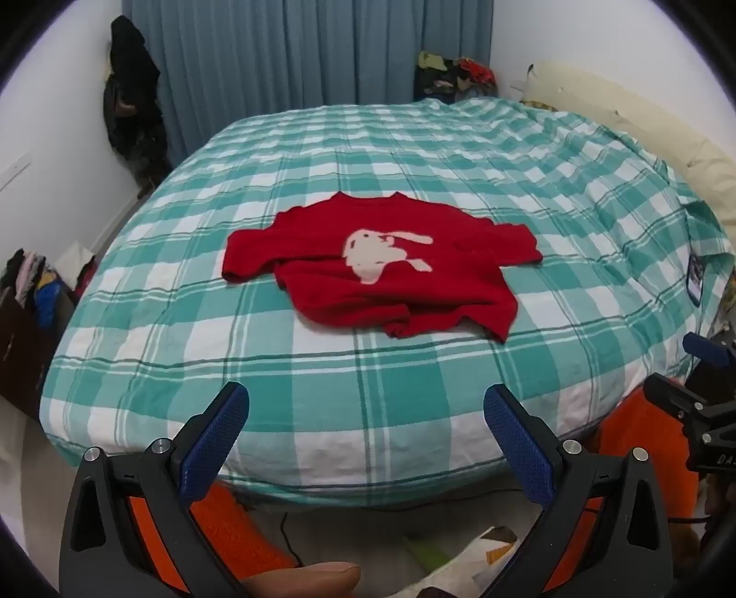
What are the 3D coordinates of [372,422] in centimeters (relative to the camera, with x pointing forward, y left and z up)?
(29.1, -0.9, -12.7)

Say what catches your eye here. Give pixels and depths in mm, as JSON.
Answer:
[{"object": "small red sweater", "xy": [382, 276], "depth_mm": 394}, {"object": "teal-and-white checked cover", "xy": [414, 161], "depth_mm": 759}]

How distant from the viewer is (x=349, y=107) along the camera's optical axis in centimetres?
131.2

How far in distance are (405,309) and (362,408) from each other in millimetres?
135

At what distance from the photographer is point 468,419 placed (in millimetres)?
294

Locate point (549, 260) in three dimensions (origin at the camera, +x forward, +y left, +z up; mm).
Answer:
(475, -369, 89)

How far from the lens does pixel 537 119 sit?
872 millimetres

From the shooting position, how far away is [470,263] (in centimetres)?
42.6

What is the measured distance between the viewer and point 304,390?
0.308 metres

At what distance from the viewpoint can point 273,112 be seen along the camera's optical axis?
6.170 ft

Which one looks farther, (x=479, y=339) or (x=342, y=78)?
(x=342, y=78)

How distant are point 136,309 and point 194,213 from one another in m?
0.309

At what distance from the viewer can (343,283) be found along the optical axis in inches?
15.11

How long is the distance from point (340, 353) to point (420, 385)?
102 millimetres

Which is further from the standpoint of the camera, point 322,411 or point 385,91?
point 385,91

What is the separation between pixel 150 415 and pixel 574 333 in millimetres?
619

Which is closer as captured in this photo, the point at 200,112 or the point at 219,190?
the point at 219,190

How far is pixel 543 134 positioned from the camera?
2.799ft
